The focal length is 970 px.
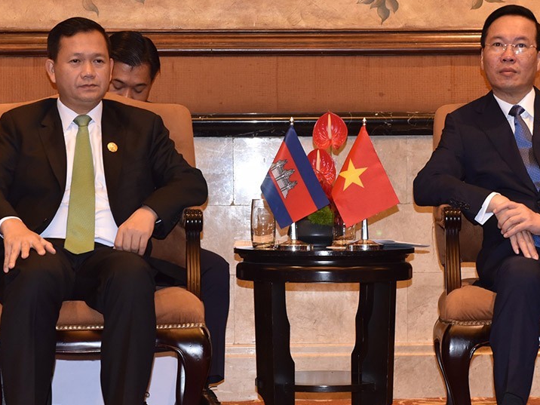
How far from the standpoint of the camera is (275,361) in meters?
3.34

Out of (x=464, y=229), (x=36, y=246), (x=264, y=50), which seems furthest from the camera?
(x=264, y=50)

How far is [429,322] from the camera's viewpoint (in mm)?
4688

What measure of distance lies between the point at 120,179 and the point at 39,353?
0.75 m

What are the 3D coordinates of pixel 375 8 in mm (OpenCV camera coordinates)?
(511, -941, 4713)

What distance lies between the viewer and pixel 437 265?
15.4 ft

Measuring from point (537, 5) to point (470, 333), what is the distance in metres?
2.15

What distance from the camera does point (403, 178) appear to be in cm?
467

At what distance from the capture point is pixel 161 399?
12.7ft

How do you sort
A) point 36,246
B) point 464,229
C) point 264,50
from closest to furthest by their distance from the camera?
point 36,246
point 464,229
point 264,50

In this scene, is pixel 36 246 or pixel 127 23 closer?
pixel 36 246

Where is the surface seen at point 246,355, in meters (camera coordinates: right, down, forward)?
(-0.11, 0.74, 4.66)

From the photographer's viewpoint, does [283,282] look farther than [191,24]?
No

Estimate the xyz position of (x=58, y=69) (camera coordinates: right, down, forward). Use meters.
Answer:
(-0.77, -0.48, 3.58)

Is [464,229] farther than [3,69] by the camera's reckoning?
No

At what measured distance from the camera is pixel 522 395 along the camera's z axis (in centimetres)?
306

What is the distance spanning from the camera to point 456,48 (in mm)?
4664

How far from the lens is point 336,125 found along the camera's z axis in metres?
3.53

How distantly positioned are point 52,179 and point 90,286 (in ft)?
1.48

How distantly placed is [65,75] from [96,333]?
3.24ft

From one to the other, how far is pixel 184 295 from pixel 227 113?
1620 millimetres

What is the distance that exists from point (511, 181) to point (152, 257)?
1.36m

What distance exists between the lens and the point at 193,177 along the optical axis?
3.50 m
